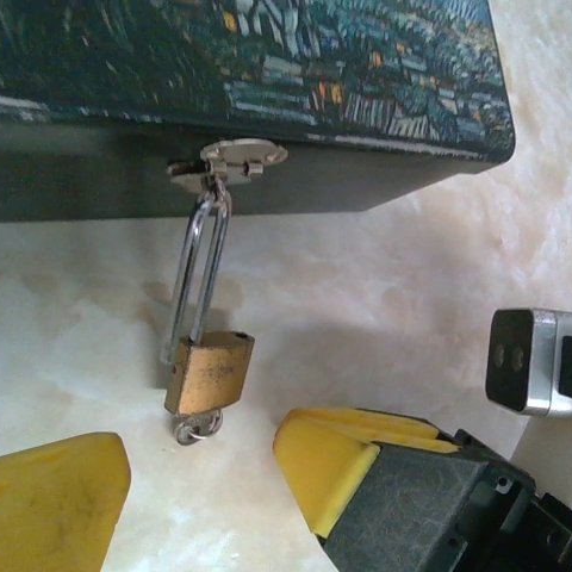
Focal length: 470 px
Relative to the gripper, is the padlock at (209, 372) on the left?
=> Yes
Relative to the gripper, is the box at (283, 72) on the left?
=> Yes
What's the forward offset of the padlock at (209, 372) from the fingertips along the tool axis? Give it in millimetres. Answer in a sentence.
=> Measured along the approach axis, the fingertips are short of the padlock at (209, 372) by 61 mm.
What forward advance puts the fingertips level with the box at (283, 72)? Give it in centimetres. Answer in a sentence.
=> Along the tool axis, the box at (283, 72) sits beyond the tool tip by 5.9 cm.
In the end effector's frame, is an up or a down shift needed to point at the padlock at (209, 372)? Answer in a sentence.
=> In the gripper's own frame, pointing straight at the padlock at (209, 372) requires the gripper to move down.
